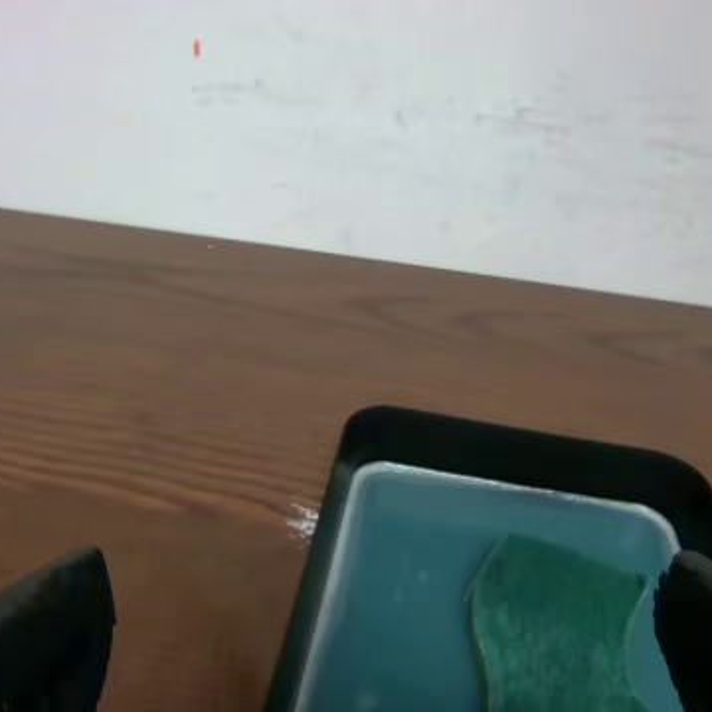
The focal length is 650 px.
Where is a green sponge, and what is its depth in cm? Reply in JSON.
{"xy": [554, 602], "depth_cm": 26.1}
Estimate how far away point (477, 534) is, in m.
0.321
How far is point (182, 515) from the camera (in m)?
0.316
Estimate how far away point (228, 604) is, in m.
0.276
